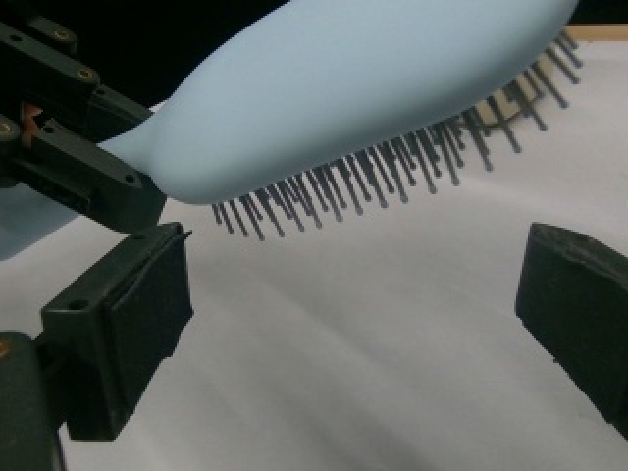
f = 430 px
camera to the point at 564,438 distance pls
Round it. 0.13 m
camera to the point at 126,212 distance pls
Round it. 0.13 m
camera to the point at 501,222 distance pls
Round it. 0.21 m
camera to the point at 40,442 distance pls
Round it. 0.05 m
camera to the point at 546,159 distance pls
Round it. 0.24 m
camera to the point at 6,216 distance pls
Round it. 0.14 m
